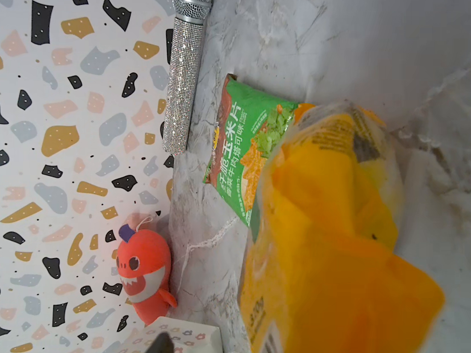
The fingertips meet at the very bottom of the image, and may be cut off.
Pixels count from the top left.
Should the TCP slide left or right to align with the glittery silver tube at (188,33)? The answer is left.
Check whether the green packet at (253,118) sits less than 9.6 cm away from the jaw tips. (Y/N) N
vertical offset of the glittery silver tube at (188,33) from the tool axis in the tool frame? Move the gripper 0.08 m up.
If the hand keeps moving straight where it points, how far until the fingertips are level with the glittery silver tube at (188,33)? Something like 0.36 m.
